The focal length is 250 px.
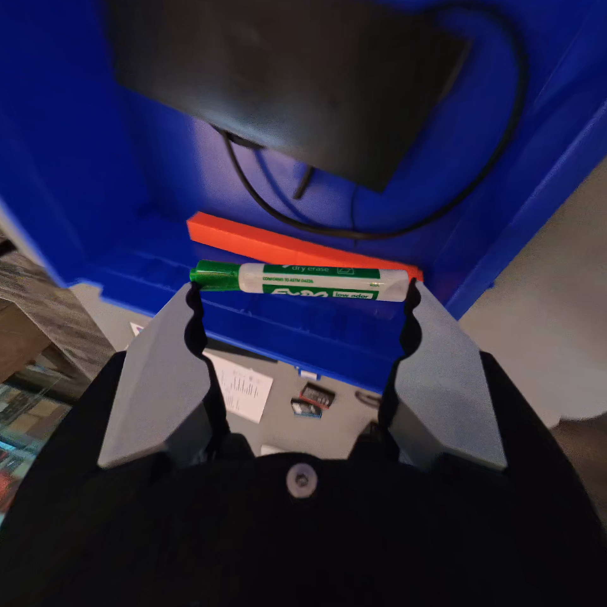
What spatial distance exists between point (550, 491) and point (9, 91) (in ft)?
0.889

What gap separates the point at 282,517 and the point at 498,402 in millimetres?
62

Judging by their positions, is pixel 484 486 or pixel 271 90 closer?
pixel 484 486

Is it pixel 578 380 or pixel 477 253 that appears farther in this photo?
pixel 578 380

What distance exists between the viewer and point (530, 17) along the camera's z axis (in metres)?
0.113

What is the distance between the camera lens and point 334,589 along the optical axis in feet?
0.123

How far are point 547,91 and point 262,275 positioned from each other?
0.169 metres

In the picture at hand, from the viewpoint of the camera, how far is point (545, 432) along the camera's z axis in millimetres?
61

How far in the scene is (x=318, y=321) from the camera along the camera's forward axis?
19.5 centimetres

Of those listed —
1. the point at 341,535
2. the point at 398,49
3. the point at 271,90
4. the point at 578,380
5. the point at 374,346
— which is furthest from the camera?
the point at 578,380

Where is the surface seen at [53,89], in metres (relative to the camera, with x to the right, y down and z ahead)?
(-0.150, -0.128, 0.152)

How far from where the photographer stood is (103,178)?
19.5 cm

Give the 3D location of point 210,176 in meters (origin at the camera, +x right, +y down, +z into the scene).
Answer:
(-0.076, -0.104, 0.208)

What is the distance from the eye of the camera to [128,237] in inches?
8.95

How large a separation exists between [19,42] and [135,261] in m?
0.129

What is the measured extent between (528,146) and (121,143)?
0.269 meters

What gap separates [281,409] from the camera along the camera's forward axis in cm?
53.2

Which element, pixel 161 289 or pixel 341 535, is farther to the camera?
pixel 161 289

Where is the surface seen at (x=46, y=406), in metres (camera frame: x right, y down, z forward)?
(-3.919, 1.562, 3.882)

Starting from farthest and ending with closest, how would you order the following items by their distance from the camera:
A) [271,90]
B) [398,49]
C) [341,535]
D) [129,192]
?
[129,192]
[271,90]
[398,49]
[341,535]

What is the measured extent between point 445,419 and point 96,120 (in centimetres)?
26.4

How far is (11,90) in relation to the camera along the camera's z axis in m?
0.137

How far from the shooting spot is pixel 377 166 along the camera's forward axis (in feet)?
0.500
